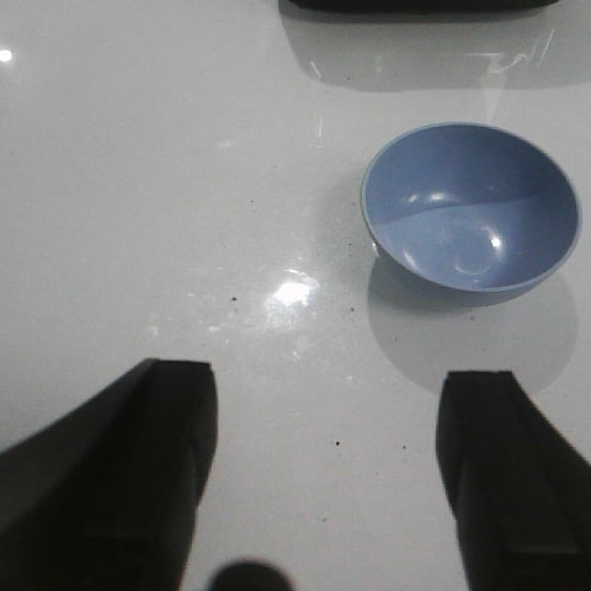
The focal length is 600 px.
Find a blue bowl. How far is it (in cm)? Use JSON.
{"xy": [468, 206], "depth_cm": 43.1}
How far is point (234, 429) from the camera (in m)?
0.348
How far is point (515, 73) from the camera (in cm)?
52.2
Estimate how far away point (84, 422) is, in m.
0.087
